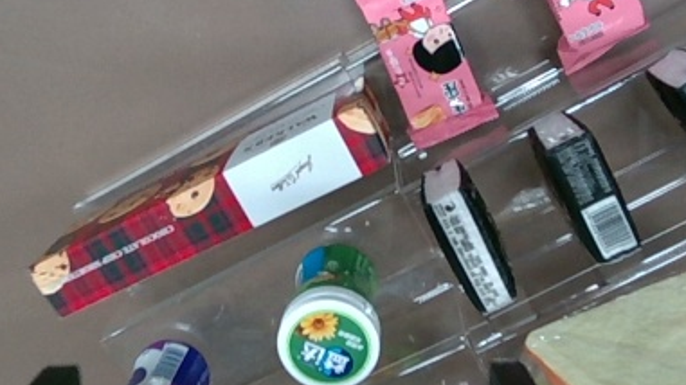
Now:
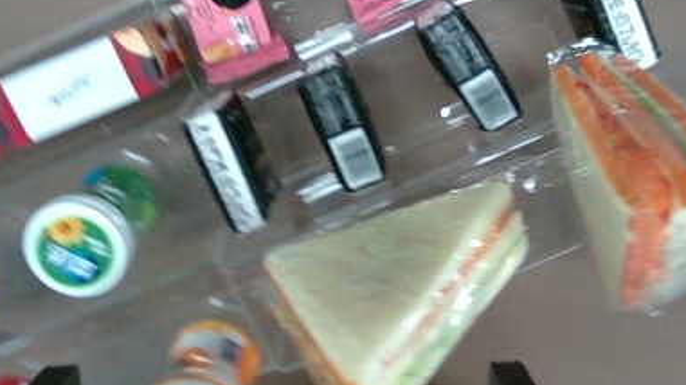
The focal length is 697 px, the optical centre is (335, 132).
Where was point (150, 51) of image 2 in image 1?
[373, 128]
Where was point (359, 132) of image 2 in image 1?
[612, 199]
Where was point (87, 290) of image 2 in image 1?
[340, 384]
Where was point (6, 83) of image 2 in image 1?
[227, 172]
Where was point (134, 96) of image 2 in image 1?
[358, 175]
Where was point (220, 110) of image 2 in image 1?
[462, 188]
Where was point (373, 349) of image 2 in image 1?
out of view
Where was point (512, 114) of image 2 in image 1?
out of view
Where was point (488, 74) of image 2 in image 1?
out of view
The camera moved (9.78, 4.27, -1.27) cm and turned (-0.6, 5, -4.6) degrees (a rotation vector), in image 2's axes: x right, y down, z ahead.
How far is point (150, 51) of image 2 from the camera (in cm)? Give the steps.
Match in image 1: (373, 128)
Lens distortion: small
Corrected for the turn = (373, 128) rotated by (0.6, -5, 4.6) degrees = (313, 121)
Parallax in x = 313 - 150 = 163 px
Pixels from centre = 313 - 335 = -22 px
Depth = (focal length × move right - pixels from centre × move ahead) / parallax = (697 × 9.78 - (-22) × (-1.27)) / 163 = (6816.66 - 27.94) / 163 = 6788.72 / 163 = 41.6 cm
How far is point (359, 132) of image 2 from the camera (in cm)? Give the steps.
Match in image 1: (612, 199)
Lens distortion: small
Corrected for the turn = (612, 199) rotated by (0.6, -5, 4.6) degrees = (538, 209)
Parallax in x = 538 - 359 = 179 px
Pixels from centre = 538 - 335 = 203 px
Depth = (focal length × move right - pixels from centre × move ahead) / parallax = (697 × 9.78 - 203 × (-1.27)) / 179 = (6816.66 - (-257.81)) / 179 = 7074.47 / 179 = 39.5 cm
